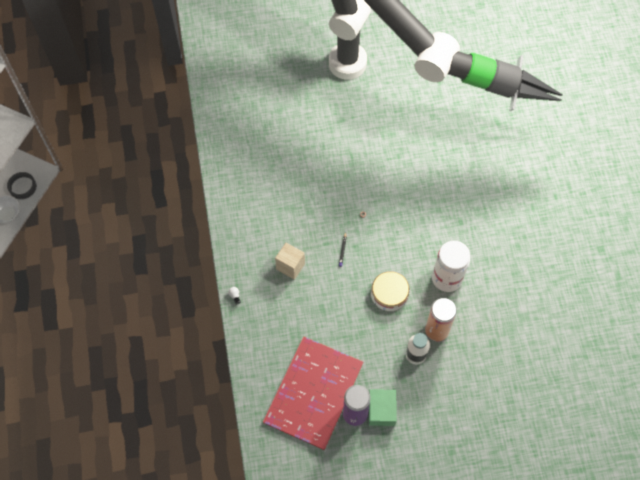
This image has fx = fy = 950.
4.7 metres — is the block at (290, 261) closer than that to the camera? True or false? True
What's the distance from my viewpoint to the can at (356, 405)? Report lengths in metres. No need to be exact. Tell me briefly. Maybe 1.9 metres.
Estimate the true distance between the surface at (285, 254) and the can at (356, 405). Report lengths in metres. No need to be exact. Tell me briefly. Around 0.4 metres, point to point.
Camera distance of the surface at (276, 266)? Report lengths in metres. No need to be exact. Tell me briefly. It's about 2.1 metres away.
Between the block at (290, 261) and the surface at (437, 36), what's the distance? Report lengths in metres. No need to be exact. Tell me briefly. It's about 0.6 metres.
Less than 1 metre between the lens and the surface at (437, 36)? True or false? False
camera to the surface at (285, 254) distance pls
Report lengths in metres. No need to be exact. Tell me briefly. Maybe 2.1 metres.
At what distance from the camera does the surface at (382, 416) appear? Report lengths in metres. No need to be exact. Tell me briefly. Close to 2.0 metres.
